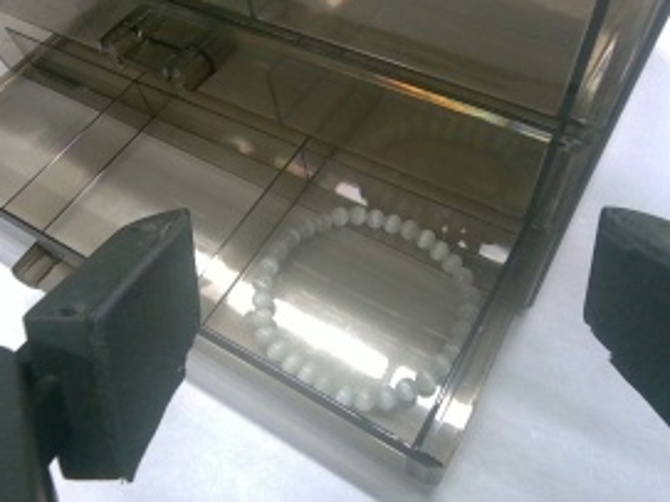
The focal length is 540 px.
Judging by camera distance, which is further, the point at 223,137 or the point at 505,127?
the point at 223,137

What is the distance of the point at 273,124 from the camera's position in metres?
0.166

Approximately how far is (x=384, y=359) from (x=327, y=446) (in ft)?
0.090

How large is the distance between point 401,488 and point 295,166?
0.338 feet

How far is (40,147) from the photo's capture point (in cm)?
20.4

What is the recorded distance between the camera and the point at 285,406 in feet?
0.480

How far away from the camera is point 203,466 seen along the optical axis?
141 millimetres

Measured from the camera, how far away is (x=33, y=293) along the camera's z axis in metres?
0.174

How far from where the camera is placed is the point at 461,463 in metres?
0.134

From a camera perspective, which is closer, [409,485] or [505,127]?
[505,127]

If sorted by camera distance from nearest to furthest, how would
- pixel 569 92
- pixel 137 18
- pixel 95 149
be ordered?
pixel 569 92
pixel 137 18
pixel 95 149

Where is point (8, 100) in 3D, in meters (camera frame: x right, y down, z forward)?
(-0.132, -0.061, 0.220)

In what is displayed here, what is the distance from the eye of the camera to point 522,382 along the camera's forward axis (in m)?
0.143

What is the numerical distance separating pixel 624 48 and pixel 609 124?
15mm

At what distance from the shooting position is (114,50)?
0.499 feet

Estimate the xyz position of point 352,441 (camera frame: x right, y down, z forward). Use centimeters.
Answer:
(0.5, 5.0, 14.0)

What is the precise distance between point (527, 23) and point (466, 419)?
0.094m
